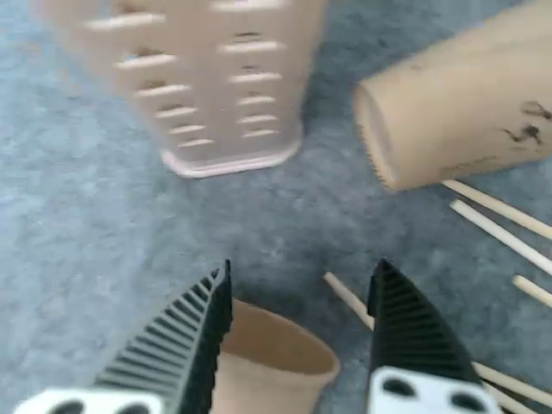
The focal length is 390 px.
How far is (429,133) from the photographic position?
149mm

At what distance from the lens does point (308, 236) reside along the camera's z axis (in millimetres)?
196

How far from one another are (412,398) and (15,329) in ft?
0.64

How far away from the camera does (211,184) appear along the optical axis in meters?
0.20

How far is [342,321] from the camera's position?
19.0 centimetres

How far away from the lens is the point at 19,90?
0.21 meters

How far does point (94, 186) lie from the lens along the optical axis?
0.20 metres

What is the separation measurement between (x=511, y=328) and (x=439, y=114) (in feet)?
0.38

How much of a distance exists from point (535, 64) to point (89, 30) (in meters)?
0.14

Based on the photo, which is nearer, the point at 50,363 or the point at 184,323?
the point at 184,323

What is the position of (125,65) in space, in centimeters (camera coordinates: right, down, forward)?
(-3.9, -3.8, 10.3)

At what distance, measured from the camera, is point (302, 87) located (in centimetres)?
13.8

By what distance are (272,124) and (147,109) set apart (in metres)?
0.05

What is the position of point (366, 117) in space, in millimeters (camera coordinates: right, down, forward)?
(44, -44, 188)

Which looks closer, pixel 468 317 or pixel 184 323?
pixel 184 323

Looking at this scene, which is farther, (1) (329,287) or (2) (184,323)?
(1) (329,287)

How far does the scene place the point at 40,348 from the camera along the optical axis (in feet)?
0.63
